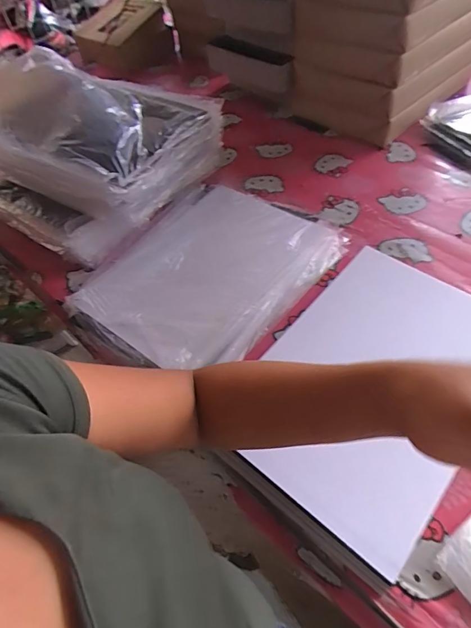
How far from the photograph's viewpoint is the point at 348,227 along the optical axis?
29.46 inches

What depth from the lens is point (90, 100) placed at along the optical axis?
0.752m

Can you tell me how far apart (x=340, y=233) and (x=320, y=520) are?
0.482 meters

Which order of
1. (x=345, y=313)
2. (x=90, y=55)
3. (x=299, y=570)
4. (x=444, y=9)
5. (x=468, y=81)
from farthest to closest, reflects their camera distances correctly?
(x=90, y=55) → (x=468, y=81) → (x=444, y=9) → (x=345, y=313) → (x=299, y=570)

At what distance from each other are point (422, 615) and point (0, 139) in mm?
942

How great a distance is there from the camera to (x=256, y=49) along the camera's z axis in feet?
3.469

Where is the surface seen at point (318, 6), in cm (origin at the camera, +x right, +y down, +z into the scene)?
(17.0, -63.2, 83.9)

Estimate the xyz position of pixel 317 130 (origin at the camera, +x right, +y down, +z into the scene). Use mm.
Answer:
(198, -446, 989)

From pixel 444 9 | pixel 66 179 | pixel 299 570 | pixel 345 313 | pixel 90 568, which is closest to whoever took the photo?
pixel 90 568

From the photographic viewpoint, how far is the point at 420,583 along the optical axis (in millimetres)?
418

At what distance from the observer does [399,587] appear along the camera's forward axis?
1.371 feet

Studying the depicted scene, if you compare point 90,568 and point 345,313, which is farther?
point 345,313

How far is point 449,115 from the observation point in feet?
2.953

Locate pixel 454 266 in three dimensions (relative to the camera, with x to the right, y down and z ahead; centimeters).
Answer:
(36.8, -8.0, 68.5)

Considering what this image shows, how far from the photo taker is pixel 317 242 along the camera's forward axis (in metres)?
0.708

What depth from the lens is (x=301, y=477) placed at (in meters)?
0.447

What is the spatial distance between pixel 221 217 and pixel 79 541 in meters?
0.665

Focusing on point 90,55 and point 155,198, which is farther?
point 90,55

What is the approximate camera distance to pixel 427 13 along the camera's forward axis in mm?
760

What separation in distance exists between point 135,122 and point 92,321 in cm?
38.0

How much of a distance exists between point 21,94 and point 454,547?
1.073m

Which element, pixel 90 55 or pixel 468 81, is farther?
pixel 90 55

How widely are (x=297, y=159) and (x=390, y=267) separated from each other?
0.441 m
